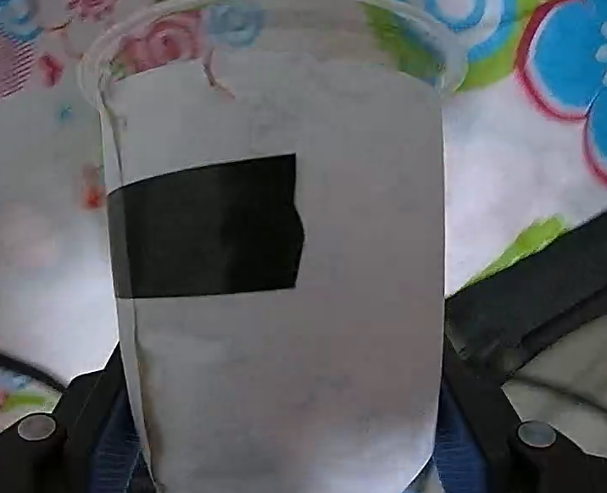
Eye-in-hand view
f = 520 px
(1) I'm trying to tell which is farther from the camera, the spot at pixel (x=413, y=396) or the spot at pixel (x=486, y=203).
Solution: the spot at pixel (x=486, y=203)
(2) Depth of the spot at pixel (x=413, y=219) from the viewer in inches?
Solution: 3.3 in
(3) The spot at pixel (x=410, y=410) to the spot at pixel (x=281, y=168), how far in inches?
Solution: 1.9 in
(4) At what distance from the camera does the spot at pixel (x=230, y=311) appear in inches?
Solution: 3.3 in
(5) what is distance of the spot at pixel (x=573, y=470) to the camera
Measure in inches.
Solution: 2.7 in
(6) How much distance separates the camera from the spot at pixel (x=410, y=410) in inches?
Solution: 3.5 in
